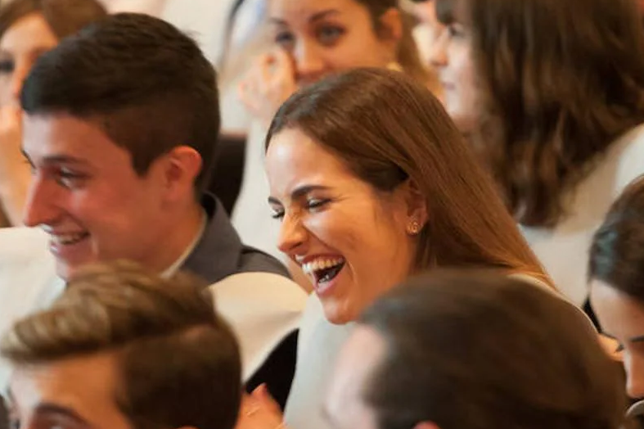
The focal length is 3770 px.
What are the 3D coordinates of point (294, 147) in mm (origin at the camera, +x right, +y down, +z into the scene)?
(-37, -92, 5203)

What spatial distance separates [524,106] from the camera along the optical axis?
676 centimetres

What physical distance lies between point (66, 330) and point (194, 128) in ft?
6.69

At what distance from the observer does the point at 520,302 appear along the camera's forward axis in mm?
3403

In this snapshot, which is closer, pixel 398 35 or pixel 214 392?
pixel 214 392

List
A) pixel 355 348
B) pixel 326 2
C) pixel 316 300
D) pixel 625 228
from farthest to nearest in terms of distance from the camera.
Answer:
1. pixel 326 2
2. pixel 316 300
3. pixel 625 228
4. pixel 355 348

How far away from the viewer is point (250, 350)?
19.3 feet

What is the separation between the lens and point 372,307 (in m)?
3.50

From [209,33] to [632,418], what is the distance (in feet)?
16.4

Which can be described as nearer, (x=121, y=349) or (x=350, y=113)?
(x=121, y=349)

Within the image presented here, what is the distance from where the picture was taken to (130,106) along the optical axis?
5890 mm

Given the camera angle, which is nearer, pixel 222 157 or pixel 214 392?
pixel 214 392

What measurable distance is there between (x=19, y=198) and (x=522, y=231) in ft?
4.29

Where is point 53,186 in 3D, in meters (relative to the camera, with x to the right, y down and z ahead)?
(-0.42, -0.04, 5.88)

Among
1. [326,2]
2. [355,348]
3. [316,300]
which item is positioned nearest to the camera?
[355,348]

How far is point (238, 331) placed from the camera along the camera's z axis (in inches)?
229

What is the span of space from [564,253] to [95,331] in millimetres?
2736

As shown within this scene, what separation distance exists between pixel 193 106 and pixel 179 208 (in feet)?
0.54

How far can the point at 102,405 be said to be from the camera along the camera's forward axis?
3.95 m

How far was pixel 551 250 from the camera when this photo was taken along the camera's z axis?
22.0 ft

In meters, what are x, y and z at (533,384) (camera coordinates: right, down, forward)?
(0.18, 0.15, 3.30)

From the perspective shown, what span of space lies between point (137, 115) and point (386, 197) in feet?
2.79

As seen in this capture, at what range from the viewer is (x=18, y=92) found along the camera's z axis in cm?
856
